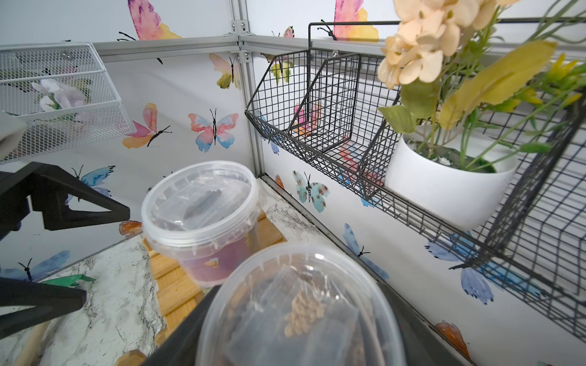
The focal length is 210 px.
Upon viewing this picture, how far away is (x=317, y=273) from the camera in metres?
0.086

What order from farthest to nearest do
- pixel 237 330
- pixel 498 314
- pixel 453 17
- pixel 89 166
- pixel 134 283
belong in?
1. pixel 89 166
2. pixel 134 283
3. pixel 498 314
4. pixel 453 17
5. pixel 237 330

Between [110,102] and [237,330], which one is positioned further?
[110,102]

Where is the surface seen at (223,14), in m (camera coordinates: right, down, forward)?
(-0.176, -0.388, 0.508)

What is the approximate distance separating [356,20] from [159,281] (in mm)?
395

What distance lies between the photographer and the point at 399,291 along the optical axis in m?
0.425

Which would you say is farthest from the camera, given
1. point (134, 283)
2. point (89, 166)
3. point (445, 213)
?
point (89, 166)

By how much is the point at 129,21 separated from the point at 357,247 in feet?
2.187

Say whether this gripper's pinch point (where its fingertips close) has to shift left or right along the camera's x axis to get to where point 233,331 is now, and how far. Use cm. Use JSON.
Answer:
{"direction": "left", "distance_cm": 2.2}

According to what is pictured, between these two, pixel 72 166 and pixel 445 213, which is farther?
pixel 72 166

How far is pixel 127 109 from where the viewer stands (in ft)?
1.574

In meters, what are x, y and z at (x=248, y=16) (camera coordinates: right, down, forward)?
(-0.116, -0.390, 0.519)

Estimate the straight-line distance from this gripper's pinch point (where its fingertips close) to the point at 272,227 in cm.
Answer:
9.7

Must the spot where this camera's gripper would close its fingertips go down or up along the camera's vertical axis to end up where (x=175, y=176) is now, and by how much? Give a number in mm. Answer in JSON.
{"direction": "up", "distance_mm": 54}

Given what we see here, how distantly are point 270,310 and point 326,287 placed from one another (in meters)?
0.024

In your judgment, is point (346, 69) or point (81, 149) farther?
point (81, 149)

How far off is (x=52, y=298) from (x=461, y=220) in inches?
11.99

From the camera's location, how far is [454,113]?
160 millimetres

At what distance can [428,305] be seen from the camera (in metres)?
0.381

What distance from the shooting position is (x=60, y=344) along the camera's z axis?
0.359 m

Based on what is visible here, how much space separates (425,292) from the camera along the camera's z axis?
1.244 ft

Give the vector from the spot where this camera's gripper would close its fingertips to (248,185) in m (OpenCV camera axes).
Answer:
(-0.029, -0.048, 0.035)

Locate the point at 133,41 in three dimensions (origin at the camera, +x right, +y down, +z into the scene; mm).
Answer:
(-333, -270, 422)

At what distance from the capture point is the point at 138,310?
401 millimetres

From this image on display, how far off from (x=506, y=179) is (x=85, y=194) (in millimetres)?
374

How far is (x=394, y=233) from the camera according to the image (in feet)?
1.303

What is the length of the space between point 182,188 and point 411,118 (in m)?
0.192
